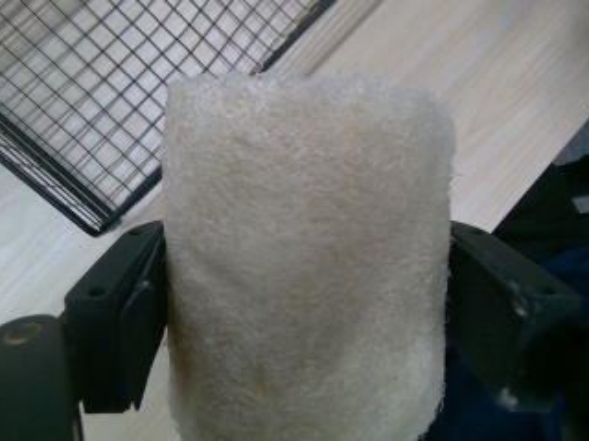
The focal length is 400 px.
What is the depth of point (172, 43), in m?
0.251
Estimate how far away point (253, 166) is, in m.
0.068
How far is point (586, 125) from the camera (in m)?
1.157
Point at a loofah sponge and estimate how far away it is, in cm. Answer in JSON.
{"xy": [306, 258], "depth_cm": 7.0}
